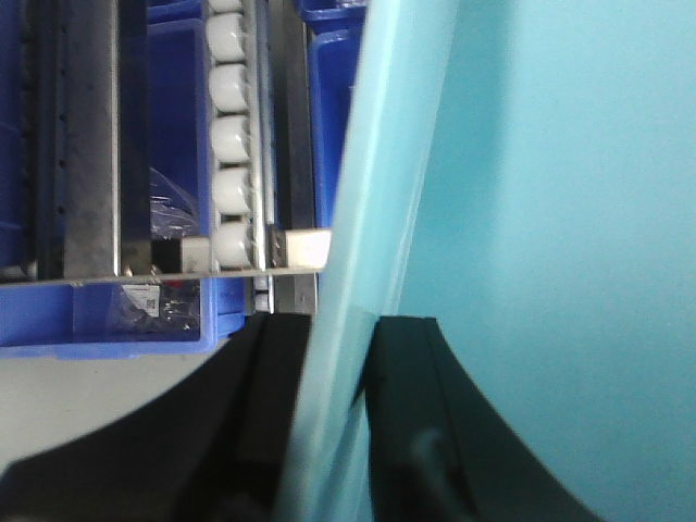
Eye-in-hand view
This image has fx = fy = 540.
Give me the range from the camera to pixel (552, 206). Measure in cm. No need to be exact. ~19 centimeters
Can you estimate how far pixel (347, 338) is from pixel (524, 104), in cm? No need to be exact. ~14 centimeters
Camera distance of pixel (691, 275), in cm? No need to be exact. ~18 centimeters
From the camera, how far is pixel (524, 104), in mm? ~199 millimeters
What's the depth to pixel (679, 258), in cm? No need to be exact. ~18 centimeters
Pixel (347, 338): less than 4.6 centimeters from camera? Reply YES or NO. NO
